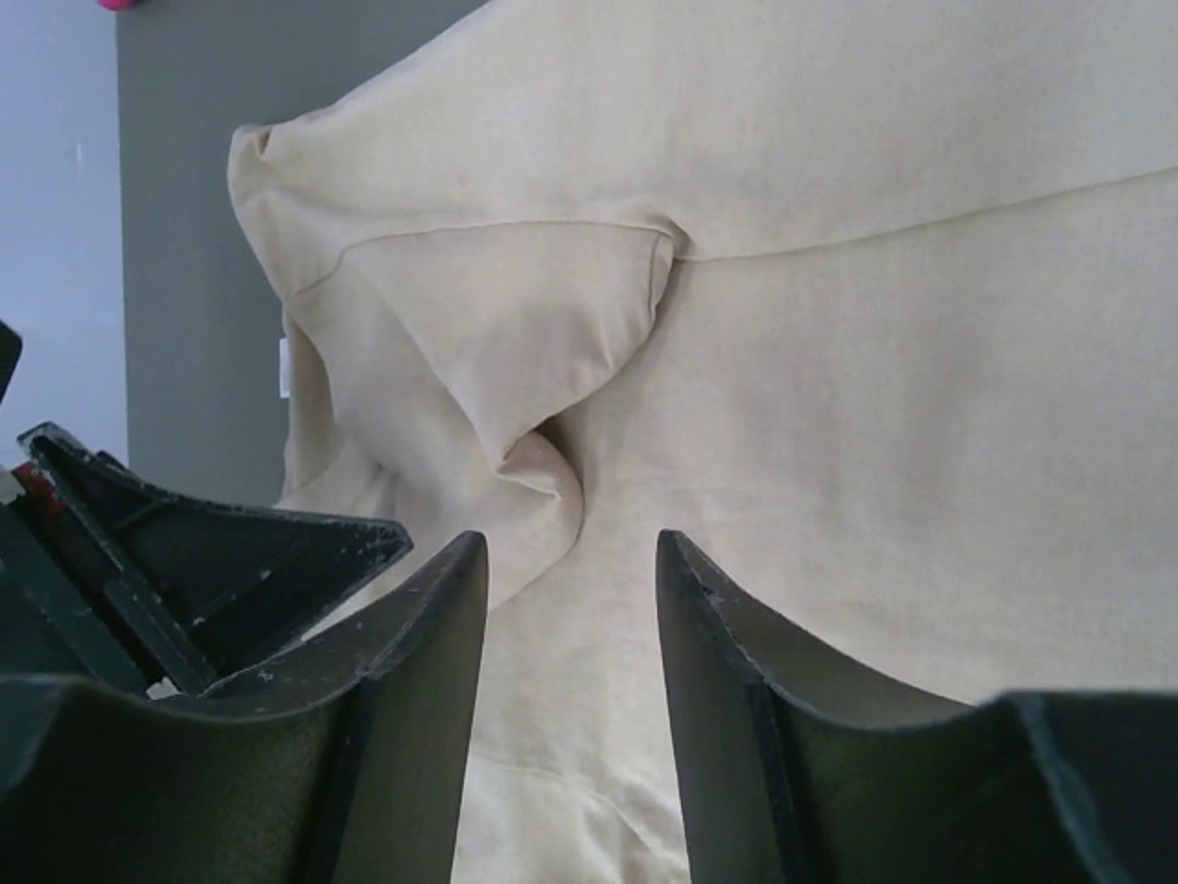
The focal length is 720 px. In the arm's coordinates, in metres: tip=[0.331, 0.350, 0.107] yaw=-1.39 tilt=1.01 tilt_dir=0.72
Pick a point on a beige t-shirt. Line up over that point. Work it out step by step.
Beige t-shirt: at (796, 284)
Spot straight below the gripper: (758, 503)
Gap right in the picture ≈ 0.012 m
Gap up in the picture ≈ 0.063 m
Picture right, in the arm's axes = (cos(yaw), sin(yaw)) = (cos(-1.39), sin(-1.39)) = (0.180, -0.984)
Picture up, in the arm's axes = (-sin(yaw), cos(yaw)) = (0.984, 0.180)
Move = gap right · picture right + gap up · picture up = 0.012 · (0.180, -0.984) + 0.063 · (0.984, 0.180) = (0.064, 0.000) m
New position = tip + move = (0.331, 0.350) + (0.064, 0.000) = (0.395, 0.350) m
Length of the move = √(0.064² + 0.000²) = 0.064 m
Lined up already (within 0.02 m)? 0.064 ≥ 0.02, so no
